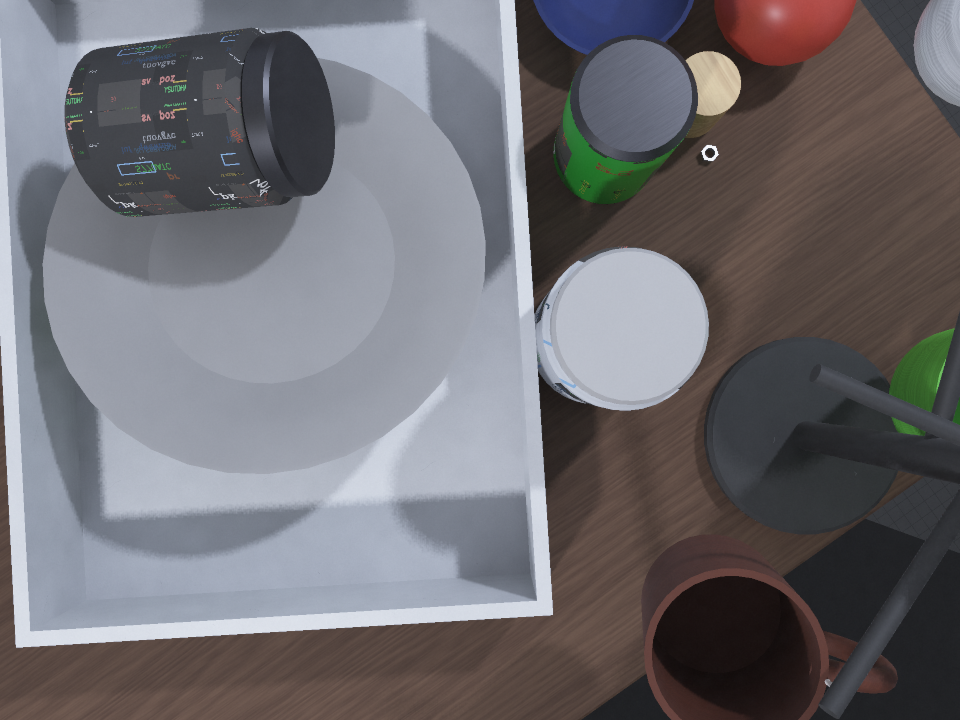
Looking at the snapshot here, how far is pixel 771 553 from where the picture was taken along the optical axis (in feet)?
1.912

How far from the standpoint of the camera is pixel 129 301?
0.522 m

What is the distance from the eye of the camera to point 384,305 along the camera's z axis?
528 mm

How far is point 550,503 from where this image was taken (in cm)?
58.4

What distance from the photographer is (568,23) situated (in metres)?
0.583

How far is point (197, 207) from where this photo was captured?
1.571 ft

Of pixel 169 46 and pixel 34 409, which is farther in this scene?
pixel 34 409

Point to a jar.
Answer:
(201,122)

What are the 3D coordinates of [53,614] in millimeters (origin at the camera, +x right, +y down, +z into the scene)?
(-251, 150, 537)

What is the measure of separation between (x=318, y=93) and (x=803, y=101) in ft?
1.026

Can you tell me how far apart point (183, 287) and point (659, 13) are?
341 mm

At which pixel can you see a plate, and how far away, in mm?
(277,298), 528 mm

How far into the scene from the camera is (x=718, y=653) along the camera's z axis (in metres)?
0.450

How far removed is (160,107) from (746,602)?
37.3cm

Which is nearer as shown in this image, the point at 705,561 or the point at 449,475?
the point at 705,561

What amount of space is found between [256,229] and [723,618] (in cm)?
33.5

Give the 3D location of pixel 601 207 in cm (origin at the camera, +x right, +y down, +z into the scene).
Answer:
(7.8, -9.8, 58.8)

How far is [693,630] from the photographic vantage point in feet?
1.483

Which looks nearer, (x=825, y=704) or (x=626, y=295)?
(x=825, y=704)
